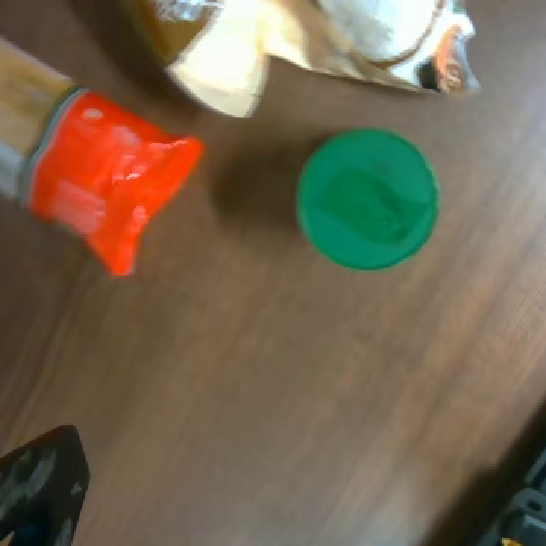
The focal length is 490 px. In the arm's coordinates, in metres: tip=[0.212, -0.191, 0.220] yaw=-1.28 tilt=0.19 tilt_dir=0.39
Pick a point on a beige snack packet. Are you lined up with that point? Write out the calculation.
Beige snack packet: at (389, 43)
Going straight down, the gripper lands at: (353, 273)
Error right in the picture ≈ 0.016 m
Error up in the picture ≈ 0.111 m
Picture right, in the arm's axes = (cos(yaw), sin(yaw)) = (cos(-1.28), sin(-1.28)) = (0.287, -0.958)
Picture up, in the arm's axes = (-sin(yaw), cos(yaw)) = (0.958, 0.287)
Move = error right * picture right + error up * picture up = 0.016 * (0.287, -0.958) + 0.111 * (0.958, 0.287) = (0.111, 0.017) m
Target = tip + move = (0.212, -0.191) + (0.111, 0.017) = (0.323, -0.174) m
Distance to move = sqrt(0.111^2 + 0.017^2) = 0.112 m
Lined up (within 0.02 m)? 0.112 >= 0.02, so no
